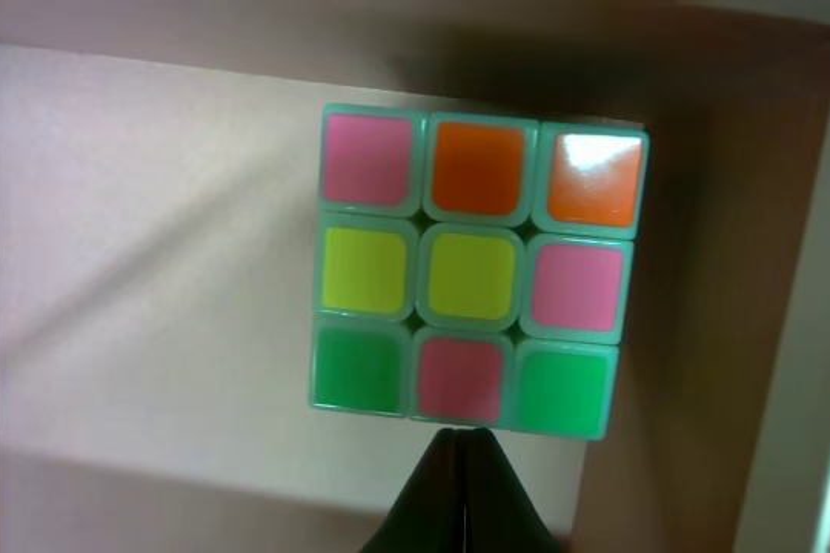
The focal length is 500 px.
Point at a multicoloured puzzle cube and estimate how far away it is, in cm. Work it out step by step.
Location: (480, 205)
Opposite edges: (317, 256), (628, 286)
Apparent size = √((628 - 317)² + (286 - 256)²) = 312 px
Actual size ≈ 5.4 cm
Depth = focal length × actual size / apparent size = 500 × 5.4 / 312 = 8.7 cm
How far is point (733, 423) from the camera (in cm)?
7.6
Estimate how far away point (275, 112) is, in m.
0.14
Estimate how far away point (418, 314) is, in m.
0.09
